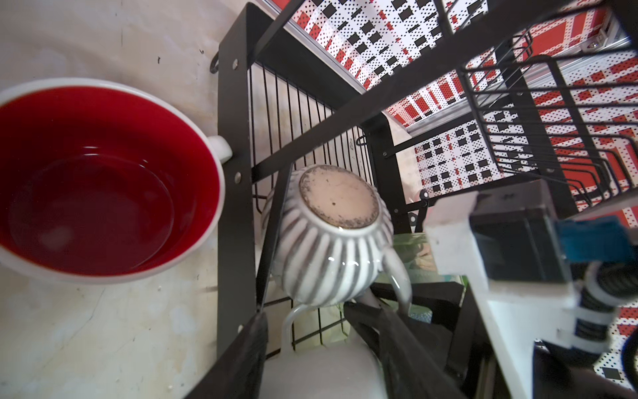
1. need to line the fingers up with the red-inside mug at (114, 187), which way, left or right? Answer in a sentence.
The red-inside mug at (114, 187) is positioned to the gripper's left.
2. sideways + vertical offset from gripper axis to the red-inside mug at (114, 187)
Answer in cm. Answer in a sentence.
In the gripper frame, pointing the fingers straight at the red-inside mug at (114, 187) calls for a shift of 13.7 centimetres left and 2.7 centimetres up.
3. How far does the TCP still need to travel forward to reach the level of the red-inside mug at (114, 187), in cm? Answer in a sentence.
The red-inside mug at (114, 187) lies ahead of the gripper tips, along the gripper axis, by 7.2 centimetres.
